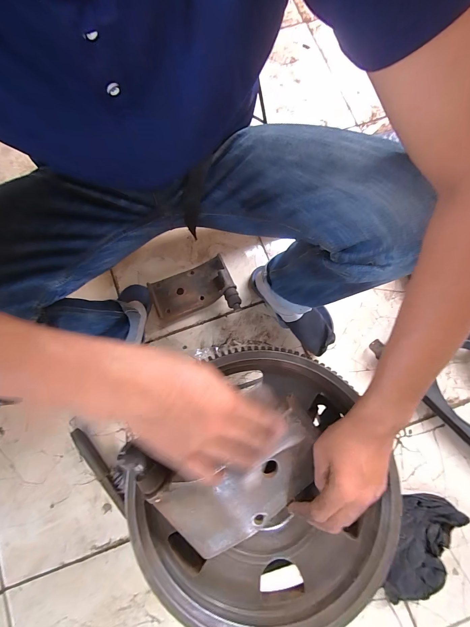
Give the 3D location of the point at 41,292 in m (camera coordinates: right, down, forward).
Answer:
(-0.223, -0.025, 0.311)

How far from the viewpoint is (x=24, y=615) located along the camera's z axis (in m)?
0.564

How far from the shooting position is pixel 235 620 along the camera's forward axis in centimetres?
29.9

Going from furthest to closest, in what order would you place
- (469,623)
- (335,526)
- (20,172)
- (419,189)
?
(20,172) > (469,623) > (335,526) > (419,189)

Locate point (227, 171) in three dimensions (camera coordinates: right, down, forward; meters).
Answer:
(-0.010, -0.194, 0.371)

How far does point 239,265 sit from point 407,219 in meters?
0.511

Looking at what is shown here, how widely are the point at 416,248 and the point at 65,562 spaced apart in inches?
34.64

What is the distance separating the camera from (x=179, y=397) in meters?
0.200

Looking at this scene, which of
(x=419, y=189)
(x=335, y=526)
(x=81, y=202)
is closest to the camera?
(x=419, y=189)

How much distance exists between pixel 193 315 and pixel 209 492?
460 mm

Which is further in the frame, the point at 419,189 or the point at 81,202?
the point at 81,202

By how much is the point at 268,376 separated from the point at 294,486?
0.127 metres

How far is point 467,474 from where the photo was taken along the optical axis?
63.2 centimetres

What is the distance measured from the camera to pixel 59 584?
1.897ft

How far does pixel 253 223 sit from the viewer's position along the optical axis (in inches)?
15.23

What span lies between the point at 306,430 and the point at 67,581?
0.681m

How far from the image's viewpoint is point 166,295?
686mm

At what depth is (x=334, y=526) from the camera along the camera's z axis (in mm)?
276

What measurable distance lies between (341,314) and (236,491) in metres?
0.525

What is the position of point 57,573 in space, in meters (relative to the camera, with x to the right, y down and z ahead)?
(-0.385, 0.562, 0.586)

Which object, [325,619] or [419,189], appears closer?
[419,189]

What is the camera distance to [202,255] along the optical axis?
72.5 cm

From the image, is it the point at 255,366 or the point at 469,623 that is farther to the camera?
the point at 469,623
